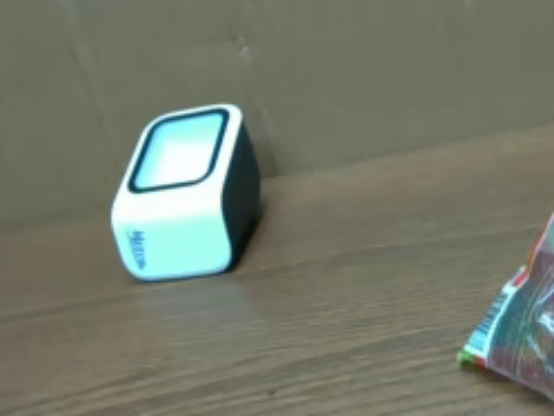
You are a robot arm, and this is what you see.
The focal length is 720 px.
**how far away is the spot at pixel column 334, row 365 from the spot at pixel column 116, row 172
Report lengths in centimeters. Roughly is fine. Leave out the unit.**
37

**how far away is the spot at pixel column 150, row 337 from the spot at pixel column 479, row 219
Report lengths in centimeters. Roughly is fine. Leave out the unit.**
24

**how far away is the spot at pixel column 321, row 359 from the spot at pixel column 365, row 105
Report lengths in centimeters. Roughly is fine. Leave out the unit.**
28

